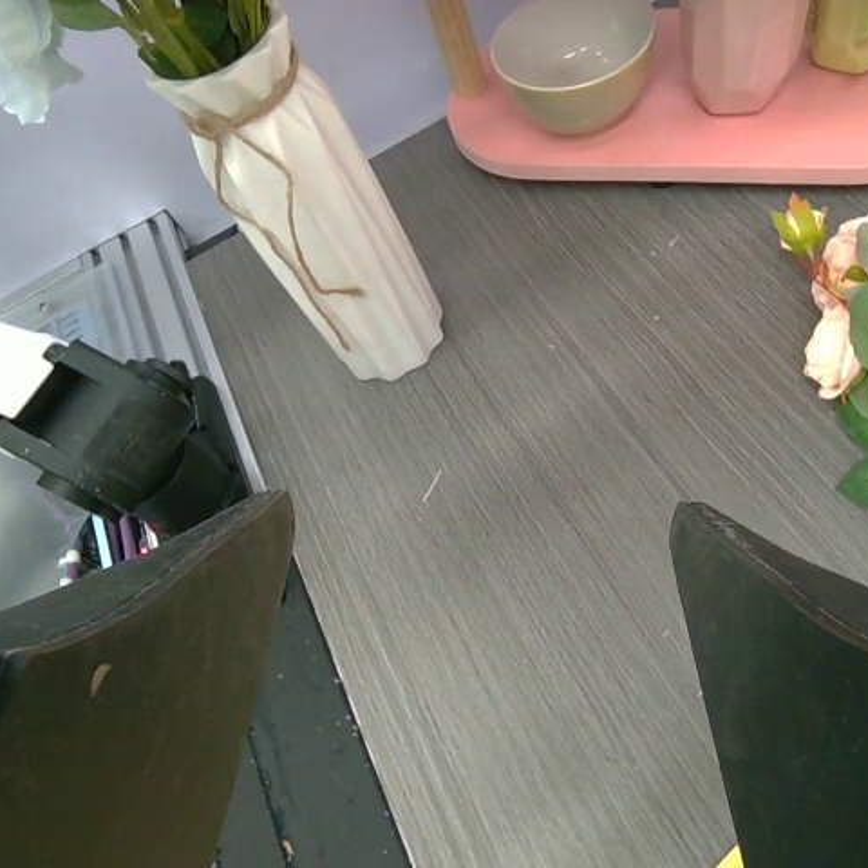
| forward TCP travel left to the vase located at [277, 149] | 23.0 centimetres. |
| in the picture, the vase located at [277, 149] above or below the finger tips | Above. |
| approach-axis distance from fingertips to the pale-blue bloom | 14.7 centimetres. |
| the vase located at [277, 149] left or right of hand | Left. |
